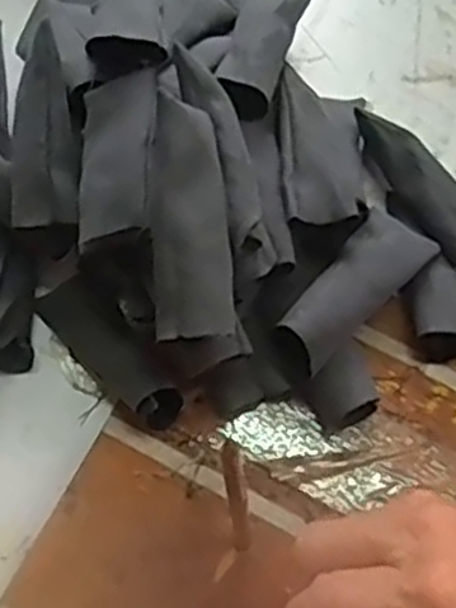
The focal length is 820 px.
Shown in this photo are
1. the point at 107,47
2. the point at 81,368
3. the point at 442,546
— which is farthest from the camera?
the point at 81,368

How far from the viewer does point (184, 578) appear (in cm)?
40.1

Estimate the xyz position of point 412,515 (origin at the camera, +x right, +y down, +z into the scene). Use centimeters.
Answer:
(5.9, 6.8, 26.8)

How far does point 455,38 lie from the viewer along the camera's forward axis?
0.537 m

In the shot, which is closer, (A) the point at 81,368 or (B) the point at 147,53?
(B) the point at 147,53

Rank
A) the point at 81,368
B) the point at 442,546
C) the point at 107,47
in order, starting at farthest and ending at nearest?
the point at 81,368 → the point at 107,47 → the point at 442,546

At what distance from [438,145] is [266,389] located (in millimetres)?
197

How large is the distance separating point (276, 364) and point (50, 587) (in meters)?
0.152

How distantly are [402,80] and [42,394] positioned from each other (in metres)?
0.297

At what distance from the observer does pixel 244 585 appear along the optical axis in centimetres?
39.8

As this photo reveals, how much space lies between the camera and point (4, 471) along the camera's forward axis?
0.430 meters

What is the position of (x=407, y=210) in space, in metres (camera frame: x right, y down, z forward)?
(0.100, -0.053, 0.461)

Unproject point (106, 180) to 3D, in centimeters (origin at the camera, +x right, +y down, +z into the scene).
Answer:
(-5.6, -5.7, 37.5)

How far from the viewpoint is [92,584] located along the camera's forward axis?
1.311ft

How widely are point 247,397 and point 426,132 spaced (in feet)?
0.686

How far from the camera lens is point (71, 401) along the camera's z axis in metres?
0.444

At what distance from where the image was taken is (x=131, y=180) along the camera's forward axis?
1.212ft

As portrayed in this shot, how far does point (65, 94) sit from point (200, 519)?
226mm

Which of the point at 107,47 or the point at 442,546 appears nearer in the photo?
the point at 442,546

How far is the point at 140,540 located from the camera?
0.408 m

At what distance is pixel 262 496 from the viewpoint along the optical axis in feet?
1.366

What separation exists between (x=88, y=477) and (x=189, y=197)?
15.9cm

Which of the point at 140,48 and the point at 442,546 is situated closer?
the point at 442,546
